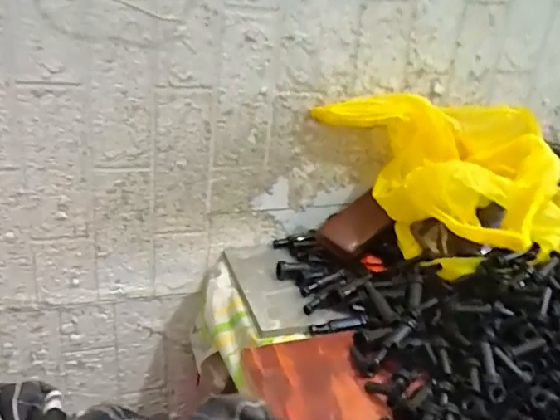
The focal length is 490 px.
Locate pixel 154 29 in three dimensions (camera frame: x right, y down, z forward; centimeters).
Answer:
(-14.3, -20.6, 55.5)

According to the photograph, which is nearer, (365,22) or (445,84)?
(365,22)

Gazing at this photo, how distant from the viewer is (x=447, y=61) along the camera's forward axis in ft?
2.344

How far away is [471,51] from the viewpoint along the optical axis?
0.724 metres

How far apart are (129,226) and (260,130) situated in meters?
0.223

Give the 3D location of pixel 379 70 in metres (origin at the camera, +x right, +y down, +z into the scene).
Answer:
(0.132, -0.186, 0.667)

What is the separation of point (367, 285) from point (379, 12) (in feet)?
1.103

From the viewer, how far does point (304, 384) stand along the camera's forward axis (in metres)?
0.494

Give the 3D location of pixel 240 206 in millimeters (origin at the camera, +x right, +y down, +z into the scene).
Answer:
(-58, -5, 708)

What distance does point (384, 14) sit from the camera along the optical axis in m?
0.625

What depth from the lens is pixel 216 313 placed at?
634 millimetres

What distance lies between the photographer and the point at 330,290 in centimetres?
61.9

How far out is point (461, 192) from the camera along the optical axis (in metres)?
0.520

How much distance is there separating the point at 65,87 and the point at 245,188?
26.8 centimetres

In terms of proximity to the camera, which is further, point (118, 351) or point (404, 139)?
point (118, 351)

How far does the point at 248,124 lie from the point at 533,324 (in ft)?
1.309

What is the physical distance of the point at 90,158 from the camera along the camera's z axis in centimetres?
62.5

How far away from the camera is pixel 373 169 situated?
0.737 metres

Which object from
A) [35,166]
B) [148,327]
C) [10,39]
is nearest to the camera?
[10,39]

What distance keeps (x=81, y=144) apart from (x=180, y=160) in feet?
0.415

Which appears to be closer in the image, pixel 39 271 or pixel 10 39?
pixel 10 39

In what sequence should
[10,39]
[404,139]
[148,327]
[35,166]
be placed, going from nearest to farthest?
1. [10,39]
2. [35,166]
3. [404,139]
4. [148,327]

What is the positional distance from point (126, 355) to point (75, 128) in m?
0.361
